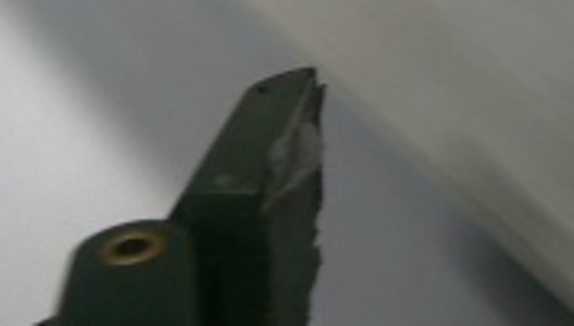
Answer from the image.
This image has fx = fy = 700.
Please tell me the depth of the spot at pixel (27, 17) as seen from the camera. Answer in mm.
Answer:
It's roughly 195 millimeters from the lens.
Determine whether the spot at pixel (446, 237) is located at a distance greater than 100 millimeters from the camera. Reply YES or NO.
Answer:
YES
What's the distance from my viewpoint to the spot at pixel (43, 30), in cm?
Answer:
Roughly 19.2 centimeters from the viewpoint.
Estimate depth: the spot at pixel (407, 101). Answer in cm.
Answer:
The depth is 15.0 centimeters.
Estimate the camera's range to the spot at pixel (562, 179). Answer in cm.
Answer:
Roughly 13.6 centimeters.
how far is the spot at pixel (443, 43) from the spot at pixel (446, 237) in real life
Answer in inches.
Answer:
The distance is about 1.7 inches.
